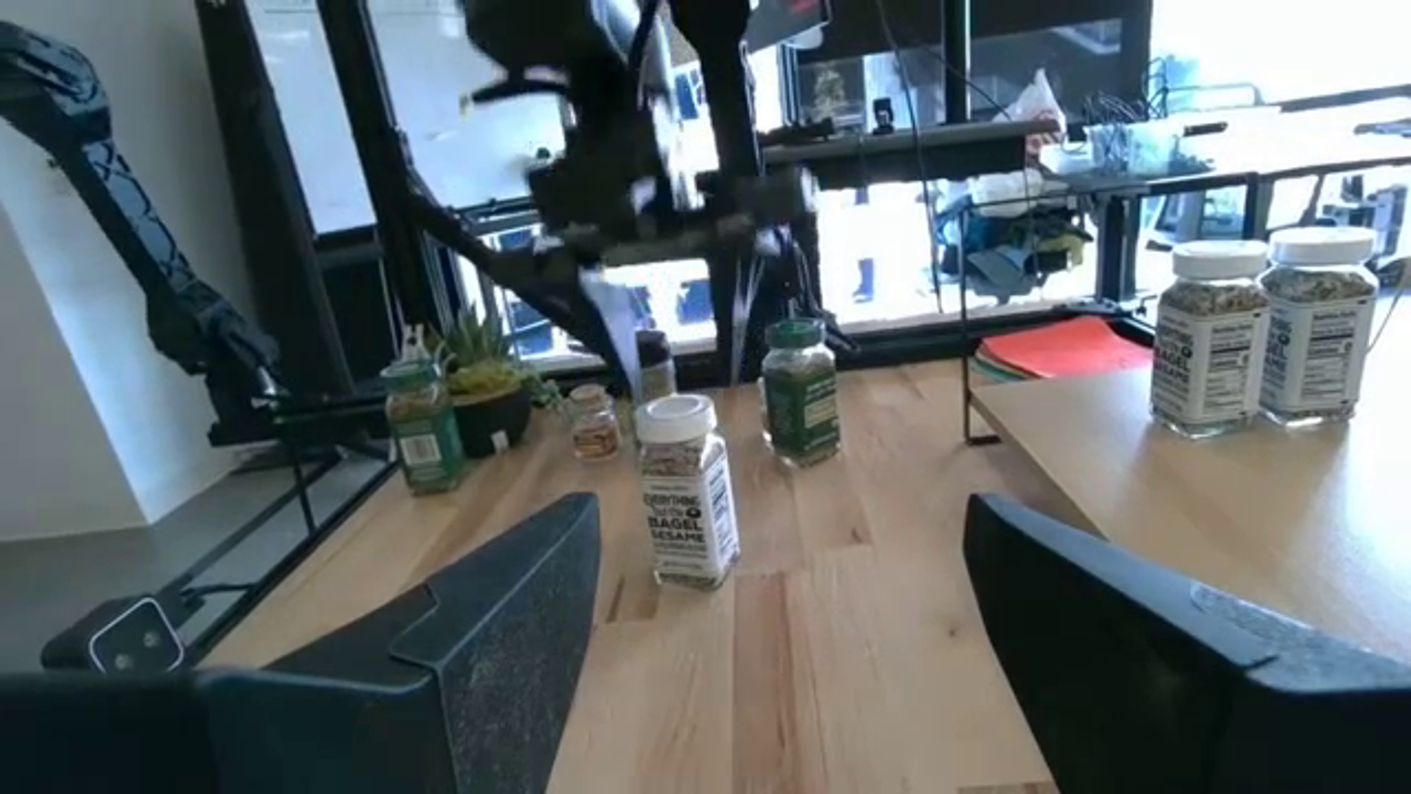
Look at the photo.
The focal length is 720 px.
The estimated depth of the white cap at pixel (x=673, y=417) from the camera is 388 millimeters.
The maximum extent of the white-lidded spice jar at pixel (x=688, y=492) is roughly 115 millimeters.
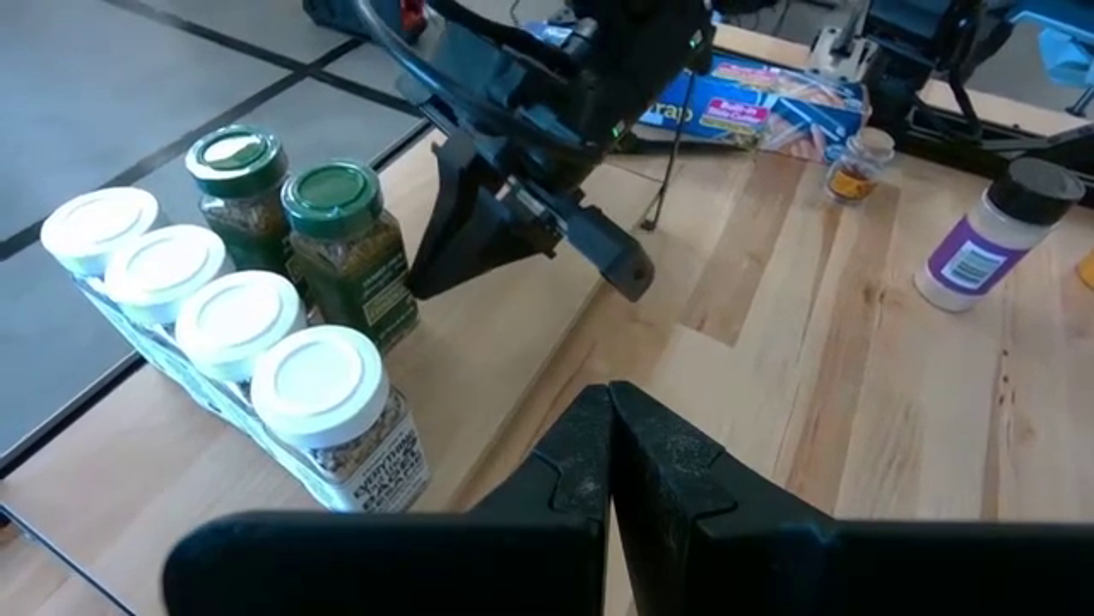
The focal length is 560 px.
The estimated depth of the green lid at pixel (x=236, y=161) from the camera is 267 millimeters.
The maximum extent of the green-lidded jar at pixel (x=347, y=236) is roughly 108 millimeters.
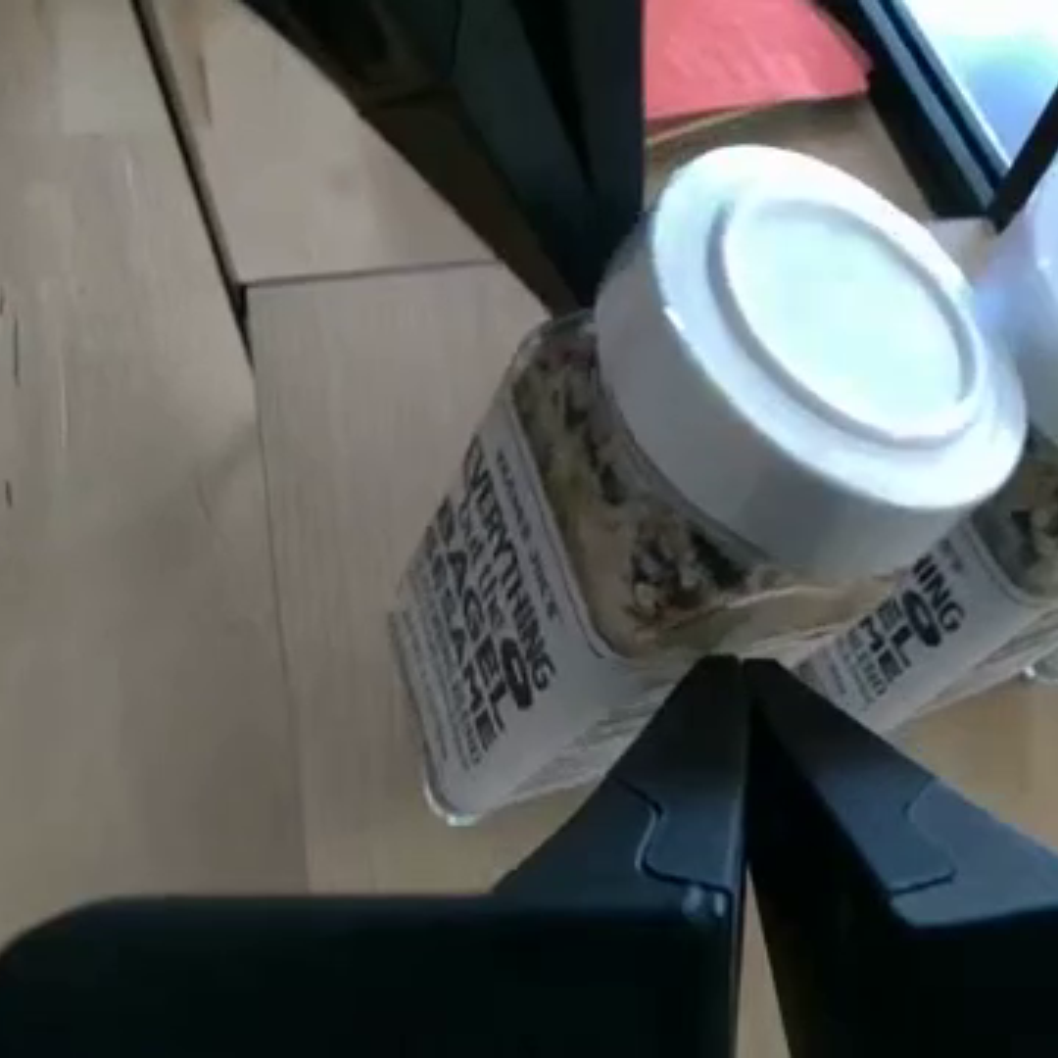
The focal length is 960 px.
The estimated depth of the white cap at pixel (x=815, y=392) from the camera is 83 millimeters.
